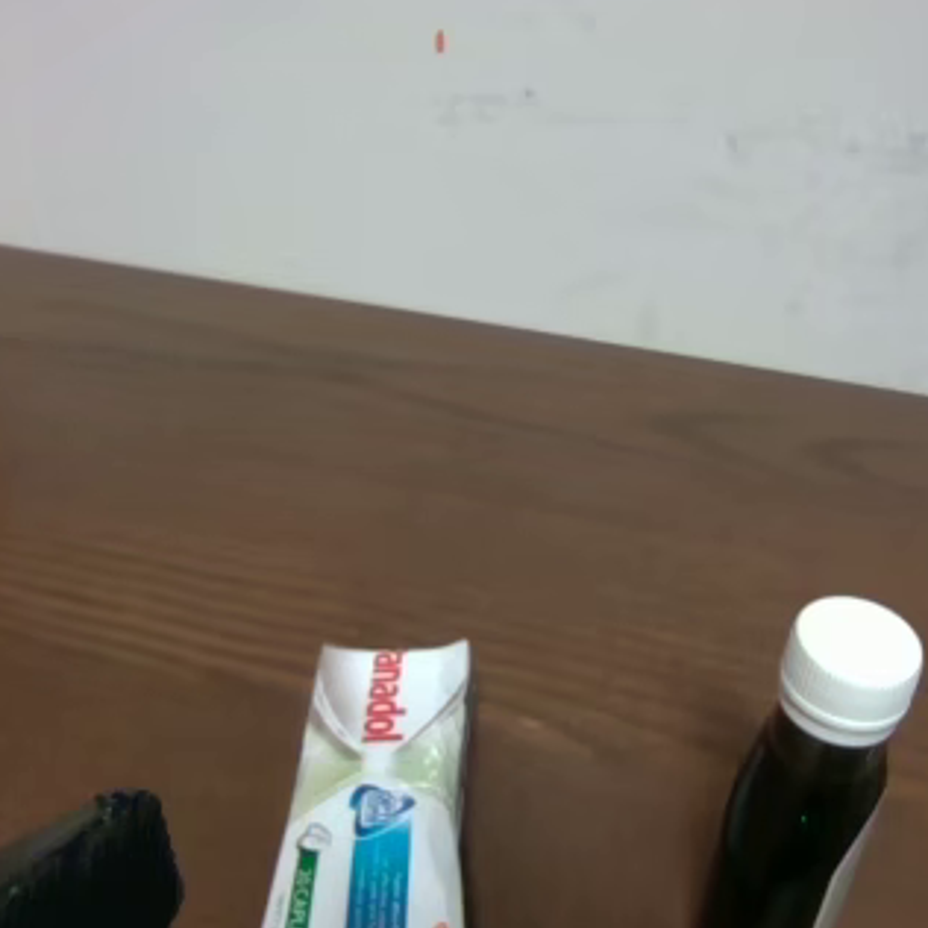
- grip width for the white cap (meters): 0.03
